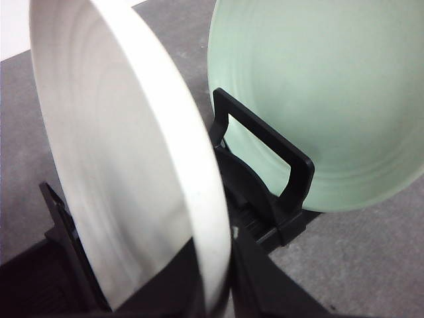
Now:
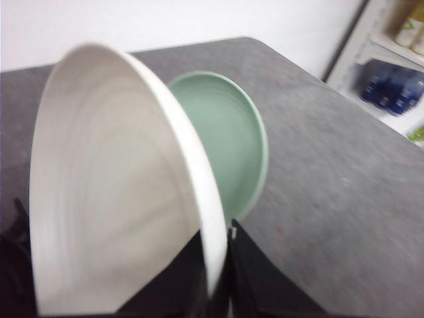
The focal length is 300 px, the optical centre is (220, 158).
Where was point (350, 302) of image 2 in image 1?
out of view
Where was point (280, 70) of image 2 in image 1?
out of view
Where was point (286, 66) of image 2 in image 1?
out of view
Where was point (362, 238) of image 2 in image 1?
out of view
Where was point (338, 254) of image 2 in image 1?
out of view
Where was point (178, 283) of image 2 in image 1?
on the gripper
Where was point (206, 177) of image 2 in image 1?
moved
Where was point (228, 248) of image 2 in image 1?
on the gripper
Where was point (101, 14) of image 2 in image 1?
out of view
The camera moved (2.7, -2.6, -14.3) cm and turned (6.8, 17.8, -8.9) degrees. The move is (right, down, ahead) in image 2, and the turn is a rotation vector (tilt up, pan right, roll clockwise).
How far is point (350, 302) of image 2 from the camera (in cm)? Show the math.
Match in image 1: out of view, so can't triangulate
Depth by eye: about 39.2 cm
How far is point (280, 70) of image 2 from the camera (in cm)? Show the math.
Match in image 1: out of view, so can't triangulate
Depth by eye: about 83.4 cm
